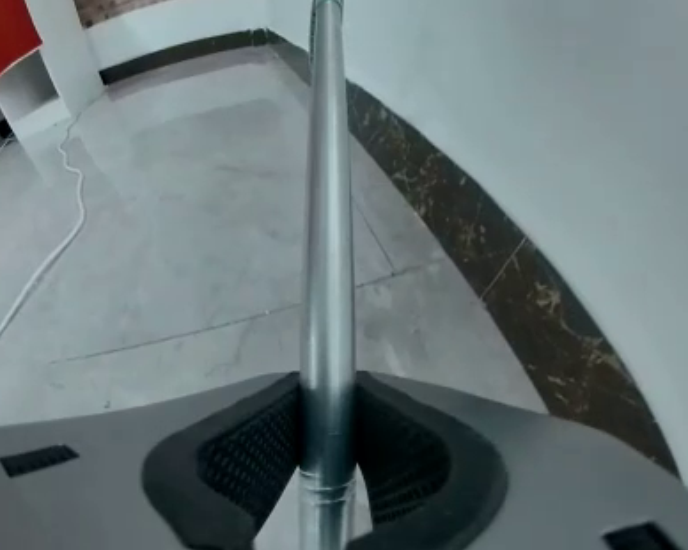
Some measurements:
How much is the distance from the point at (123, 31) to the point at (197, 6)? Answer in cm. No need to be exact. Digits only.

44

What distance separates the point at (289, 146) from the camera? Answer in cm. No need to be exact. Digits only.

45

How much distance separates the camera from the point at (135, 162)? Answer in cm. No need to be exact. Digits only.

44

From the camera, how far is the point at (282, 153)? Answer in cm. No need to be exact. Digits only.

43

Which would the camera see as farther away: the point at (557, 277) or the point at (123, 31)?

point at (123, 31)

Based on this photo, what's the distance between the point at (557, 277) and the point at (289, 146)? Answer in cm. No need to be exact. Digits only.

45

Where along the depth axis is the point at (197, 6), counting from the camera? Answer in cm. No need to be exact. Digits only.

89

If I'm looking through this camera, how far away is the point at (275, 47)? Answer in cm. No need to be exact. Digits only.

96

